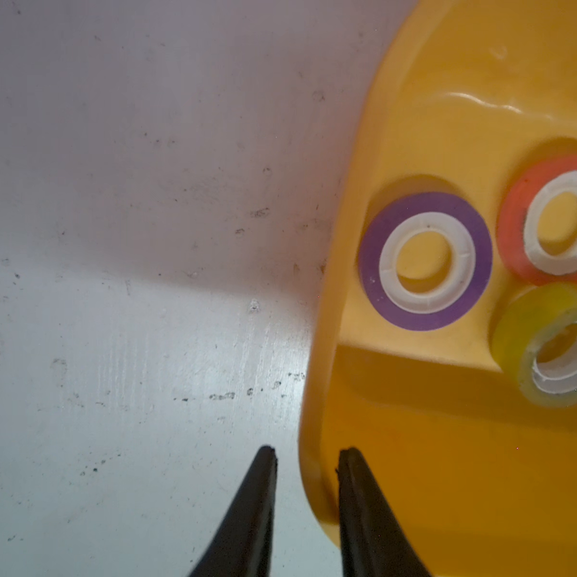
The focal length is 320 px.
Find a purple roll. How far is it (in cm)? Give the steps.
Pixel: (440, 213)
Edges: (409, 196), (442, 327)
Size in the image = sqrt((442 - 409)**2 + (327 - 196)**2) = 135 px
True size ~ 5.5 cm
Distance from the camera = focal length * true size / size in the image = 320 * 5.5 / 135 = 13.0 cm
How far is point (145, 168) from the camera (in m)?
0.13
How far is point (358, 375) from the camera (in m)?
0.15
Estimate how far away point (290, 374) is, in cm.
15.2
